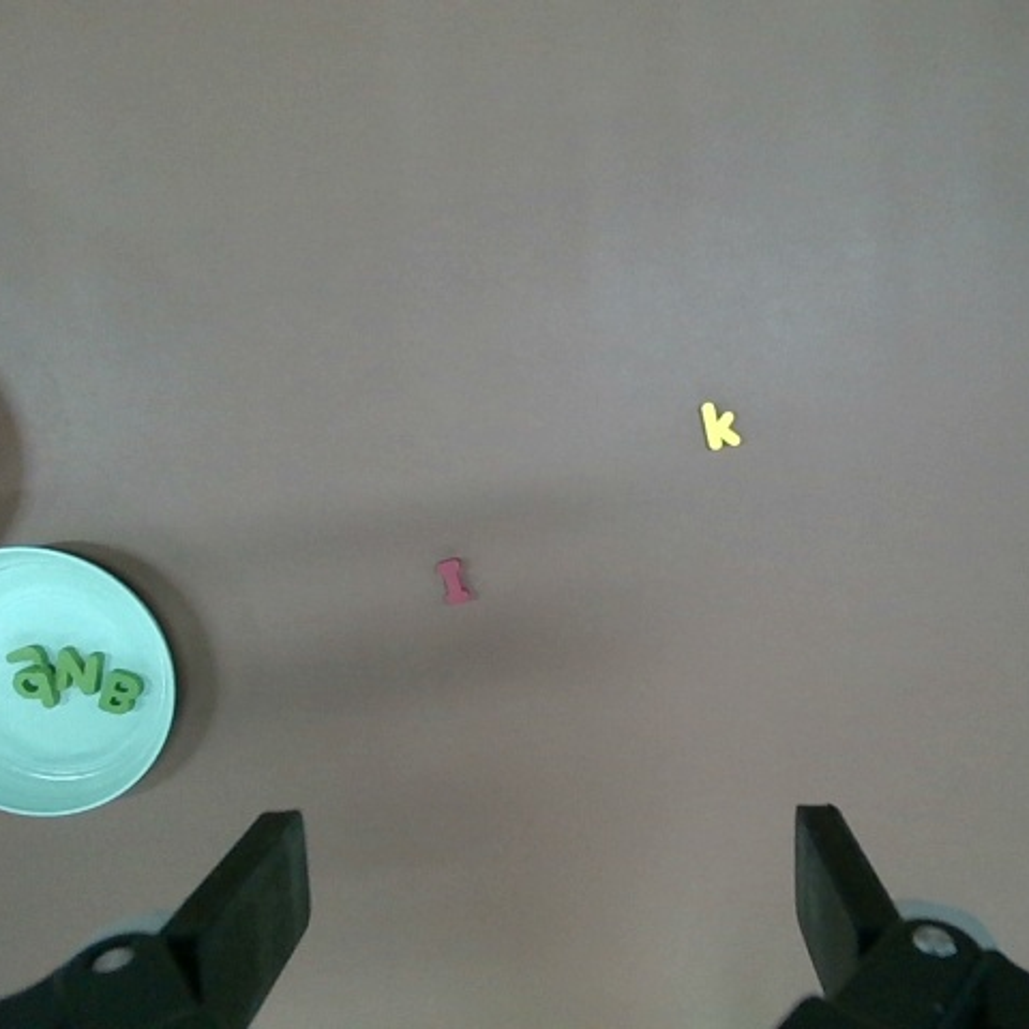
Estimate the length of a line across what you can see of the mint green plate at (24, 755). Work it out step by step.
Physical span ≈ 19.7 cm
Edge pixels: (46, 549), (46, 815)
Apparent span = 815 - 549 = 266 px
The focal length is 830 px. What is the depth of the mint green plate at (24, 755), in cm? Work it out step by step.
Distance from the camera = focal length * physical span / apparent span = 830 * 19.7 / 266 = 61.5 cm
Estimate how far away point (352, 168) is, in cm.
56.0
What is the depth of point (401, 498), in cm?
59.3
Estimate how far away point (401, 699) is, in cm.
61.5
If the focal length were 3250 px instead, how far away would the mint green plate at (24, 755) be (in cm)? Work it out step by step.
Distance from the camera = focal length * physical span / apparent span = 3250 * 19.7 / 266 = 240.7 cm
